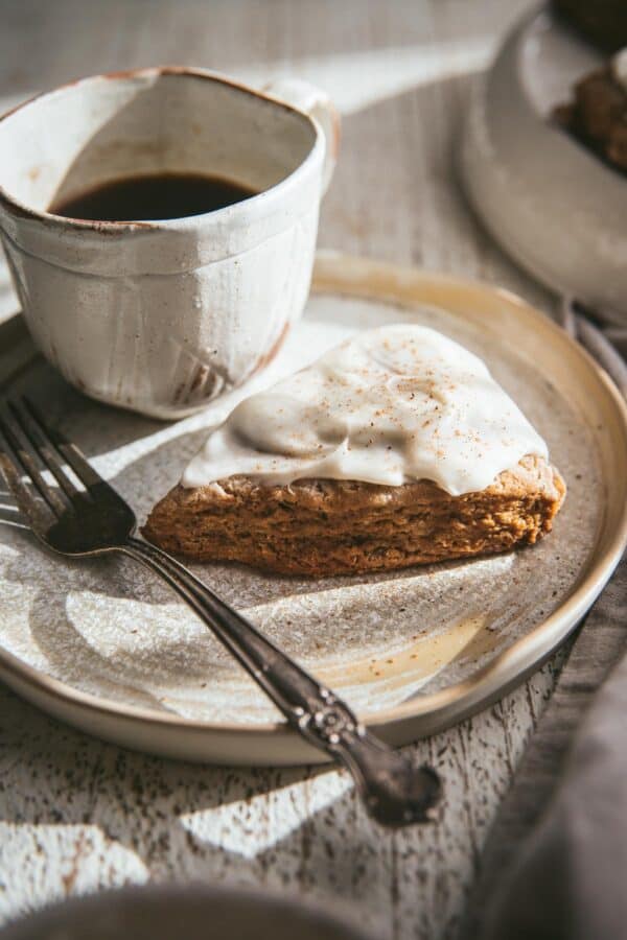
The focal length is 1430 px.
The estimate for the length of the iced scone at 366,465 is eleven centimetres.
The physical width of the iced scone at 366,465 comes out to six centimetres.
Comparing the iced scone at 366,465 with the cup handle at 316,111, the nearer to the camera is the iced scone.
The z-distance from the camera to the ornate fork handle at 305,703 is thirty-five centimetres.
